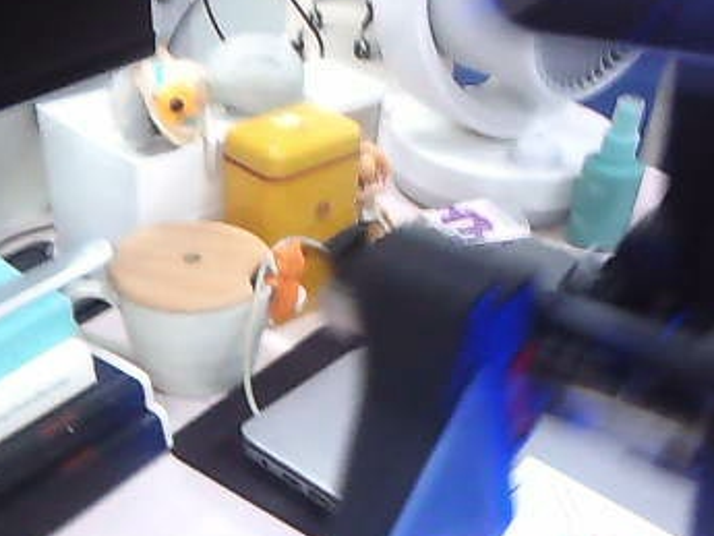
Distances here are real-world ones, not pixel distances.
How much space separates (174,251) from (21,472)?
17.5cm

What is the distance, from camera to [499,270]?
15.4 cm

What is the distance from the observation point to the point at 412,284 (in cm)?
15.2

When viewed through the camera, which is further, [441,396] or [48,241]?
[48,241]

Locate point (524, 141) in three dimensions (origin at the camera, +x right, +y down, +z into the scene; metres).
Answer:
(0.139, -0.105, 0.814)

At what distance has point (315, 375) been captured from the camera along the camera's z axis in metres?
0.600

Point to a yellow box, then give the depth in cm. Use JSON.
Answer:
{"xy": [290, 170], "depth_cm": 60.4}

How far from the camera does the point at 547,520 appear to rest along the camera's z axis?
18.97 inches

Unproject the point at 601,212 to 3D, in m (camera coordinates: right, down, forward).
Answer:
(0.190, -0.043, 0.766)

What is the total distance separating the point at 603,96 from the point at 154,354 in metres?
0.528

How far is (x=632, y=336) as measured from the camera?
156 millimetres

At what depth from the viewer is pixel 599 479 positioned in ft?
1.683

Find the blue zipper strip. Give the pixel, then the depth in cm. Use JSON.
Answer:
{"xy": [431, 522], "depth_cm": 14.9}

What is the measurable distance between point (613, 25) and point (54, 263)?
45.3cm

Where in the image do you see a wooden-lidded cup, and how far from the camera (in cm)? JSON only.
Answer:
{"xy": [191, 284], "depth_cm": 55.1}

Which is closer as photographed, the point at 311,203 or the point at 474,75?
the point at 311,203

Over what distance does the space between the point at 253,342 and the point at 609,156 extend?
33.6 centimetres

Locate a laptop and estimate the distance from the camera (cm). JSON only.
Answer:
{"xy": [305, 429], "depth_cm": 52.4}

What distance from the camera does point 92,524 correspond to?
482mm

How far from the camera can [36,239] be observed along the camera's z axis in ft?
2.376

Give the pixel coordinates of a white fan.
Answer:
(501, 25)

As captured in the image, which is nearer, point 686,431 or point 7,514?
point 686,431
